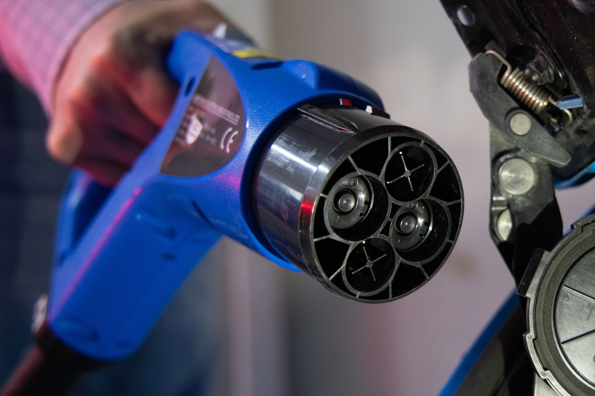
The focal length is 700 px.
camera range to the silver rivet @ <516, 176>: 28.4 cm
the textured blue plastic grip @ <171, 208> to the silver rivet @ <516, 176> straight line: 17.3 cm
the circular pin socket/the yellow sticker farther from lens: The yellow sticker
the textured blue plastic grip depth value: 36.1 cm
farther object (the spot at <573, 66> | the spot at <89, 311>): The spot at <89, 311>
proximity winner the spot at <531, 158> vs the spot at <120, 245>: The spot at <531, 158>
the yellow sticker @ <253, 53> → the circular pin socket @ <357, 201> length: 11.8 cm
